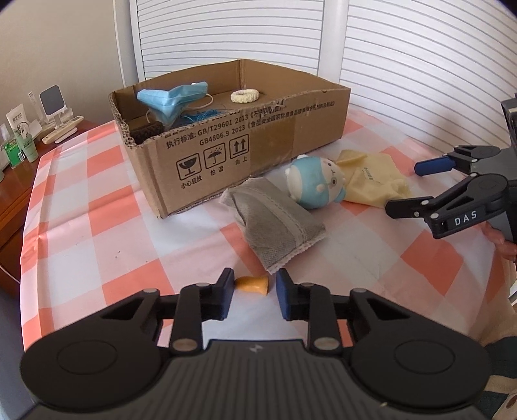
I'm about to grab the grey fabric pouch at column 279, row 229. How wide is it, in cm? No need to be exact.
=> About 5 cm.
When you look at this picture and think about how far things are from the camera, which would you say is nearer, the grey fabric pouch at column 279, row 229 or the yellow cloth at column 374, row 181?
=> The grey fabric pouch.
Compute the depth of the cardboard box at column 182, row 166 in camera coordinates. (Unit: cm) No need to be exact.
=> About 18 cm.
